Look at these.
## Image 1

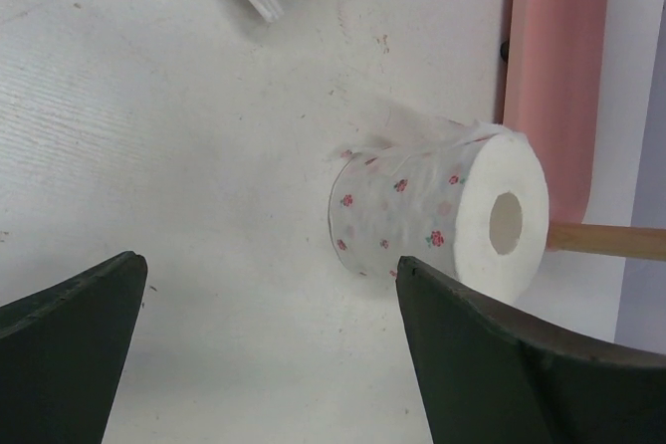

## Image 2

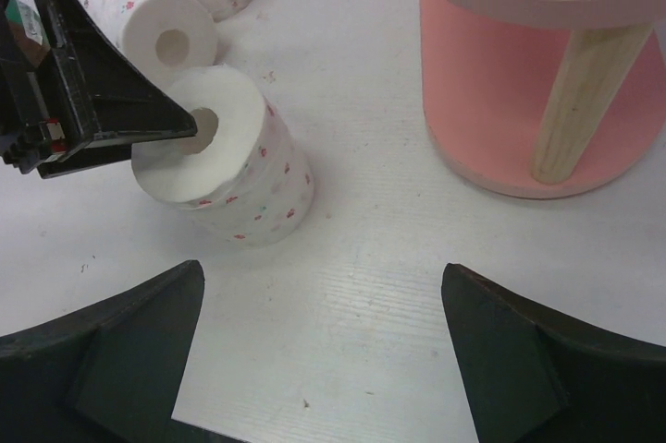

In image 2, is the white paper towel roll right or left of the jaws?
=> left
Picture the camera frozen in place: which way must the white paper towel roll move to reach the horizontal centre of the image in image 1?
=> left
